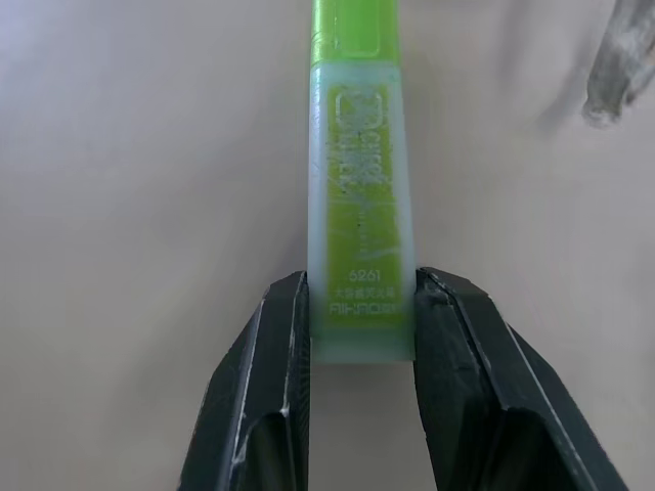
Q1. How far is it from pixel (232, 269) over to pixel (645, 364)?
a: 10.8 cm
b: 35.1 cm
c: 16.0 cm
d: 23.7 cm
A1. a

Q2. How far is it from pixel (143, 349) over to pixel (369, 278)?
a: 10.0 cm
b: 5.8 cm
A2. b

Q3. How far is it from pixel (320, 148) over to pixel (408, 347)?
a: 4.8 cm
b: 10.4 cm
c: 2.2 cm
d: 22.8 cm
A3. a

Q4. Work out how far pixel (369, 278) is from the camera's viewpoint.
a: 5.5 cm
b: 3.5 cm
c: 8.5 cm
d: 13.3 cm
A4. c

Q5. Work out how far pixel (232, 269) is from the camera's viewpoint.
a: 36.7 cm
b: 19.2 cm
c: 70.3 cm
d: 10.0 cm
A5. d

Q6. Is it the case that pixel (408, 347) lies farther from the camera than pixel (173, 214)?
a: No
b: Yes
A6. a

